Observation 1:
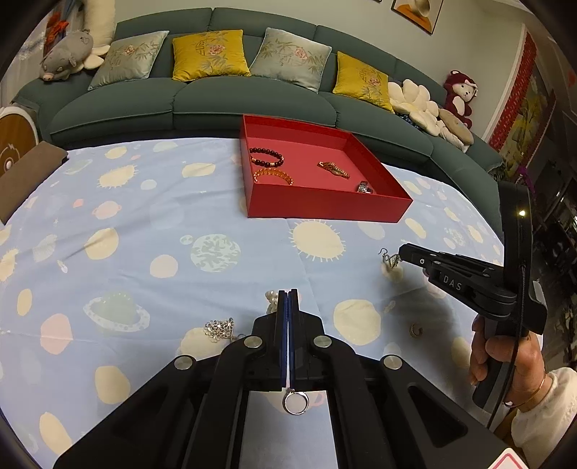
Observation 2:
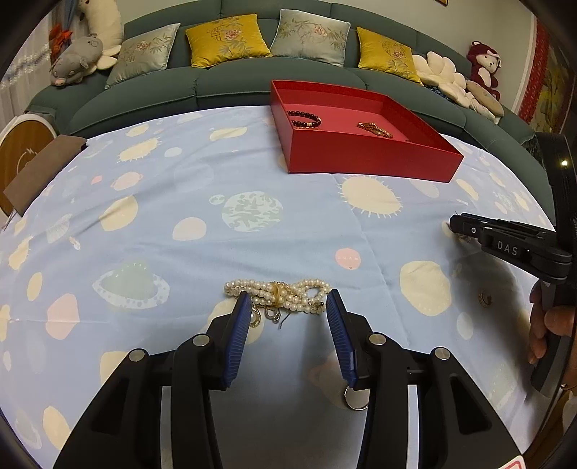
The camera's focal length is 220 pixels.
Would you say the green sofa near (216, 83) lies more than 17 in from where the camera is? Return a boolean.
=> true
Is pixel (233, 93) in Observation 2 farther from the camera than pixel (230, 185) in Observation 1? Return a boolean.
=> true
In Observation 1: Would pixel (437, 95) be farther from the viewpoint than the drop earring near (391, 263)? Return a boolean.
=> true
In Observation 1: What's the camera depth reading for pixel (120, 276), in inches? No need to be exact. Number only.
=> 7
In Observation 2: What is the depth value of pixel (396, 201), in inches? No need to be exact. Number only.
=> 8
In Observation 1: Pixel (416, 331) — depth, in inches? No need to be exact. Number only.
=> 8
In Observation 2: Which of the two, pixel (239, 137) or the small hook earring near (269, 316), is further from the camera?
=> pixel (239, 137)
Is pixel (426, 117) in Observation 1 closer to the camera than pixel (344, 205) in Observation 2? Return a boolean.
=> false
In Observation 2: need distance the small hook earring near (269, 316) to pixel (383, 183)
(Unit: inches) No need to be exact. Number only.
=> 7
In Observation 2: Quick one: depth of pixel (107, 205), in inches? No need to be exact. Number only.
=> 7
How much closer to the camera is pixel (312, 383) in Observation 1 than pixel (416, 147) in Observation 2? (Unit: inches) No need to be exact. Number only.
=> 5
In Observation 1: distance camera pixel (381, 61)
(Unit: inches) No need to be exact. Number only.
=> 46
